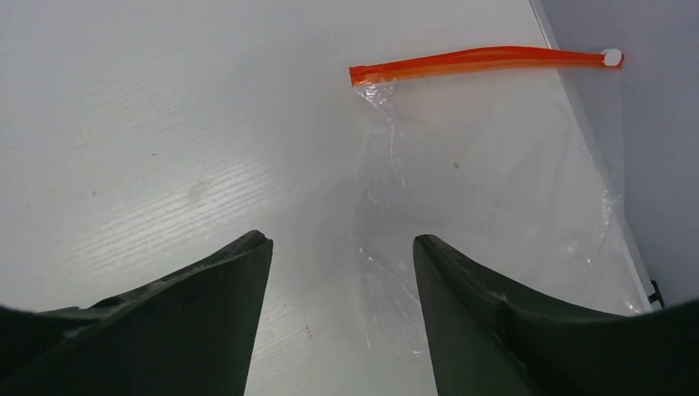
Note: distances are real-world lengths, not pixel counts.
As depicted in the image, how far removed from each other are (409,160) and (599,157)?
192 mm

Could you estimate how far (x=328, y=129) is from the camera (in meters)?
0.292

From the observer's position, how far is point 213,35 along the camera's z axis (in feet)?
0.905

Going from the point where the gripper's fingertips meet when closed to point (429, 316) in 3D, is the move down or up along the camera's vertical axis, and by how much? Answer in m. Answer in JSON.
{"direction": "down", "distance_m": 0.023}

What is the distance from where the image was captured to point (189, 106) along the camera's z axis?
27.3 cm

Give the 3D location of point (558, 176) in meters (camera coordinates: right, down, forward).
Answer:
(0.198, -0.018, 0.330)

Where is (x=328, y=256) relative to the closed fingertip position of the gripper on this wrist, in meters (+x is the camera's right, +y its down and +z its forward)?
(-0.013, 0.031, 0.143)

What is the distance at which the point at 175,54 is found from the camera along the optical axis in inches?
10.67

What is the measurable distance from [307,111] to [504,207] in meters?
0.194

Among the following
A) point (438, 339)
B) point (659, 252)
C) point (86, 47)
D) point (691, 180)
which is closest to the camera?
point (438, 339)

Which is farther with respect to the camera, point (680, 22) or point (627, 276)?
point (627, 276)

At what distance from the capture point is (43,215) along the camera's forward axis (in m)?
0.256

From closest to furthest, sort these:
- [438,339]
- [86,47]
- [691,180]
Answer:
[438,339]
[86,47]
[691,180]

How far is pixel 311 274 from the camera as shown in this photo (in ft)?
0.953

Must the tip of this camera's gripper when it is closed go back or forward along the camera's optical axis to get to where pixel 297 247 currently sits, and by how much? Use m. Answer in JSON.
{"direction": "forward", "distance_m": 0.139}

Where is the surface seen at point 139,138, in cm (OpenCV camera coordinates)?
(-15.7, -4.4, 26.7)

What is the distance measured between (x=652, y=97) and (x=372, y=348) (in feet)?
1.042

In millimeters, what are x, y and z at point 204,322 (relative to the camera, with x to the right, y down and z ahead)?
(-33, 30, 83)

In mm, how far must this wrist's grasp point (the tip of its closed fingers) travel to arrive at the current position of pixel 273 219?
147

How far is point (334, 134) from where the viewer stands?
0.293 metres

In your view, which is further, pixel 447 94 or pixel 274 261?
pixel 447 94

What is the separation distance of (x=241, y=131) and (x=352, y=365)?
212 millimetres

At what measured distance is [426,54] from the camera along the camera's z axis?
307mm

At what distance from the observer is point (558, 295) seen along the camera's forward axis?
331 mm

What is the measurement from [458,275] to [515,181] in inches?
10.21

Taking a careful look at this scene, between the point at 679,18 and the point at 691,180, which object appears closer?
the point at 679,18
